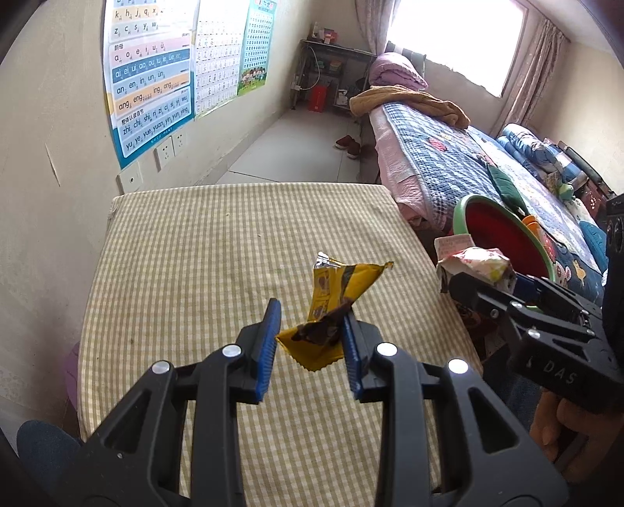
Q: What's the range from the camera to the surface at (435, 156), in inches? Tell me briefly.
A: It's about 24 inches away.
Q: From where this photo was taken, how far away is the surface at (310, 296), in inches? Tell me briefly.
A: It's about 12 inches away.
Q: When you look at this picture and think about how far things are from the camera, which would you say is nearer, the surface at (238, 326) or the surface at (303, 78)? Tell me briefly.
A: The surface at (238, 326) is closer.
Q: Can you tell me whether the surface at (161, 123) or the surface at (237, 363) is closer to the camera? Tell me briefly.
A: The nearer one is the surface at (237, 363).
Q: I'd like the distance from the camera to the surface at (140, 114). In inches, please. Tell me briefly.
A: Around 19 inches.
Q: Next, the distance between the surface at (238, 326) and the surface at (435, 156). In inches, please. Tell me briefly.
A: Somewhere around 27 inches.
